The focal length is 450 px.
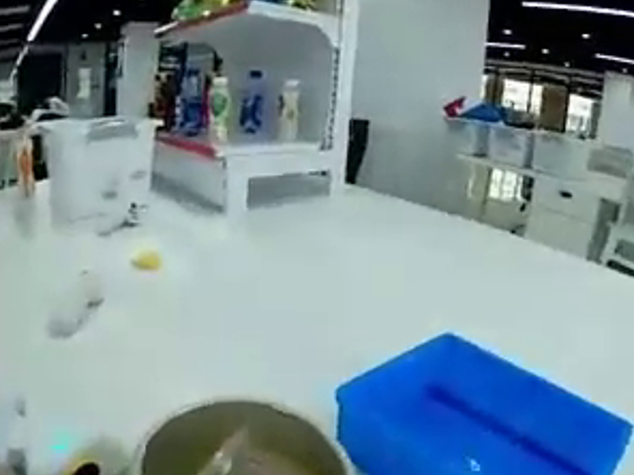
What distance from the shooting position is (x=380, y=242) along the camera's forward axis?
980 mm

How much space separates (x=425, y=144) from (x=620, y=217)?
1.428 meters

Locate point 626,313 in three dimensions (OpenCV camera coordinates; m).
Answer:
(0.576, 0.131, 0.692)

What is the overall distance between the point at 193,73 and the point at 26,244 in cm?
70.1

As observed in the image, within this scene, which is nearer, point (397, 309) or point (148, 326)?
point (148, 326)

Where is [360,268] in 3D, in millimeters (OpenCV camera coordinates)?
(82, 57, 836)

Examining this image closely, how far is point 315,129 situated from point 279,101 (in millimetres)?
147

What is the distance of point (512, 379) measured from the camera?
0.404 metres

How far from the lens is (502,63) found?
581.5cm

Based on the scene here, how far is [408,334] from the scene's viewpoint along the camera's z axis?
609 millimetres

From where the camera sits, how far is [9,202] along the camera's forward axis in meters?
1.237

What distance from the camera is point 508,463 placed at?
0.366 m

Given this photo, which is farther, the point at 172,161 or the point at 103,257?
the point at 172,161

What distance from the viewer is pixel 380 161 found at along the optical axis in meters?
2.905

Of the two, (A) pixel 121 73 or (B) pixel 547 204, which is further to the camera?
(A) pixel 121 73

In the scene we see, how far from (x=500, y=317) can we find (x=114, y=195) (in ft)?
3.087

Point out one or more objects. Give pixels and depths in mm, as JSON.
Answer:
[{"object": "blue box", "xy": [485, 441], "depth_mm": 399}, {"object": "white table", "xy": [277, 296], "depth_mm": 703}]

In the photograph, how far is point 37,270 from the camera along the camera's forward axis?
0.744 meters
